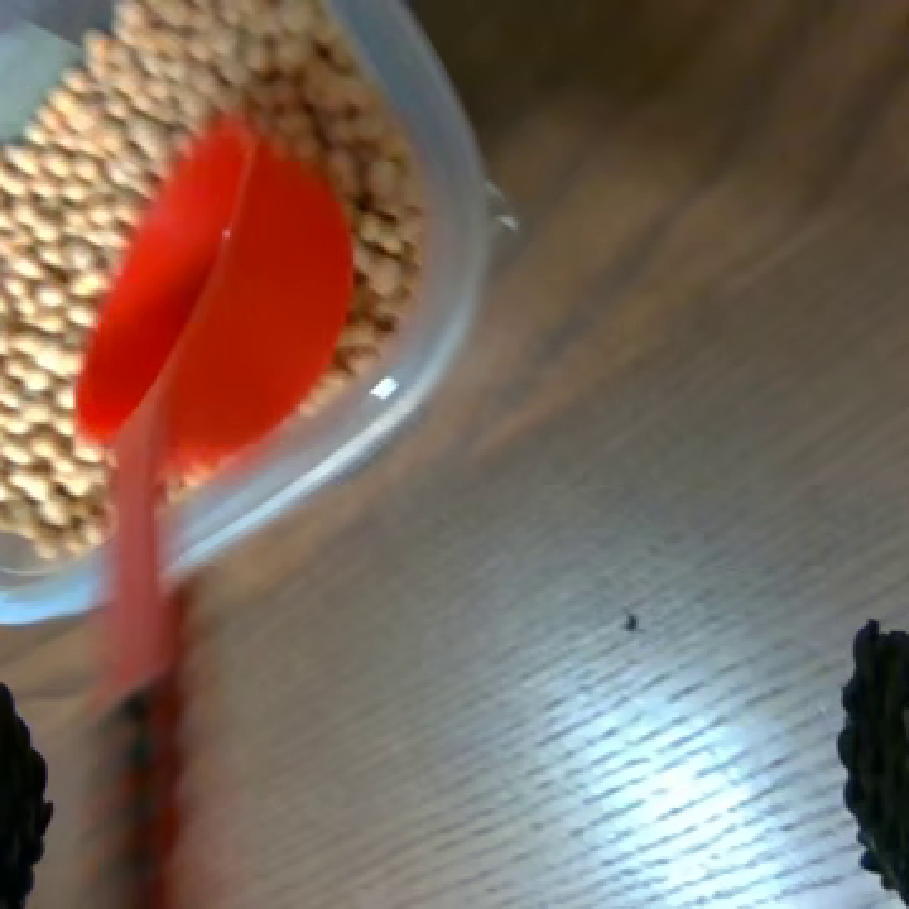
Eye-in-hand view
- Looking at the image, is the scoop at (210, 349) situated on the gripper's left or right? Reply in plain English.
- Left, I think.
